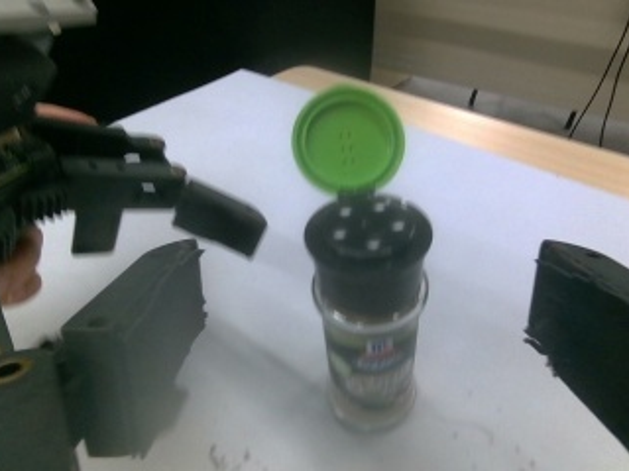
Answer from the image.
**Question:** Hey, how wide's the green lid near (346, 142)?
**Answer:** 40 millimeters

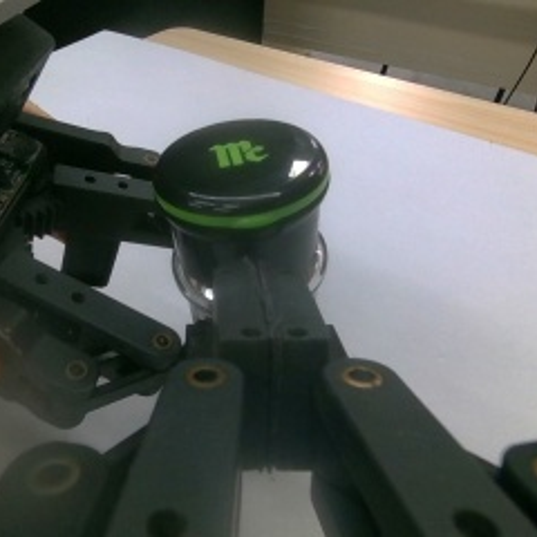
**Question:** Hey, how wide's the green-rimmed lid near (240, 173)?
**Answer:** 39 millimeters

